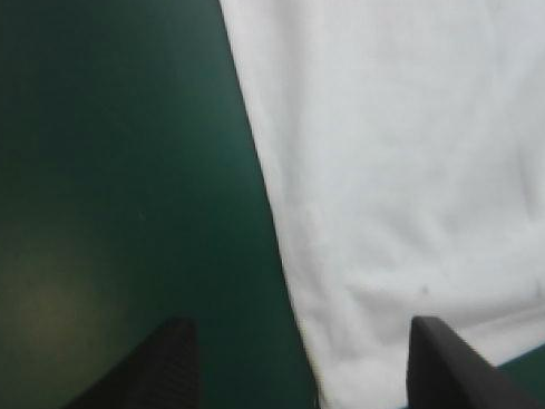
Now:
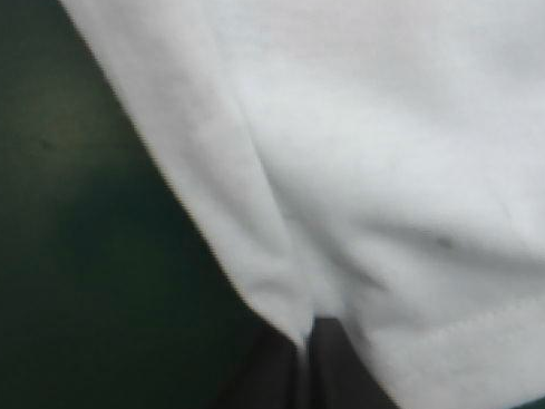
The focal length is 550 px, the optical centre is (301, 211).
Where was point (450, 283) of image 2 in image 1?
[446, 316]
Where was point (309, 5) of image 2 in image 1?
[388, 199]
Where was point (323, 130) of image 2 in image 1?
[393, 245]
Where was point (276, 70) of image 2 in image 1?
[375, 222]
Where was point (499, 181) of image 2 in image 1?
[463, 270]
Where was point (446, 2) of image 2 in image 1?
[438, 201]
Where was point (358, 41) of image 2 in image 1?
[406, 213]
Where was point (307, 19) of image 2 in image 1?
[387, 204]
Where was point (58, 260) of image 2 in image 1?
[277, 298]
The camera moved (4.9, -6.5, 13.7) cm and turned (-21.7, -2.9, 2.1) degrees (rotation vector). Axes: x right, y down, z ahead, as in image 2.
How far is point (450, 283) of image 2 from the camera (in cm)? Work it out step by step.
Same point in image 1: (446, 316)
Lens distortion: small
Corrected for the turn = (446, 316) rotated by (21.7, 2.9, -2.1) degrees = (477, 99)
Disparity in y = 99 - 283 = -184 px
Pixels from centre = 99 - 211 = -112 px
Depth = (focal length × move down - pixels from centre × move ahead) / disparity = (550 × (-6.5) - (-112) × 13.7) / (-184) = (-3575 - (-1534.4)) / (-184) = -2040.6 / (-184) = 11.1 cm
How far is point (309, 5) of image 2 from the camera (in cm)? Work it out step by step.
Same point in image 1: (388, 199)
Lens distortion: small
Corrected for the turn = (388, 199) rotated by (21.7, 2.9, -2.1) degrees = (421, -27)
Disparity in x = 421 - 309 = 112 px
Pixels from centre = 421 - 301 = 120 px
Depth = (focal length × move right - pixels from centre × move ahead) / disparity = (550 × 4.9 - 120 × 13.7) / 112 = (2695 - 1644) / 112 = 1051 / 112 = 9.4 cm
